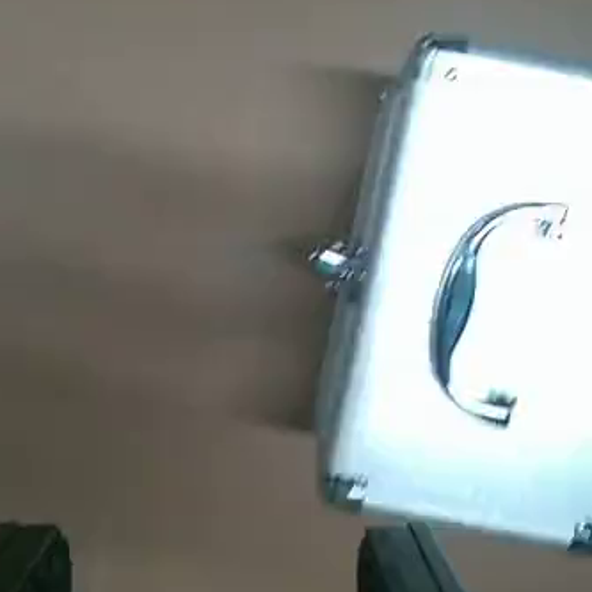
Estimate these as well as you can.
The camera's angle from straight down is 8 deg.
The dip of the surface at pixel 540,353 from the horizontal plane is 2 deg.
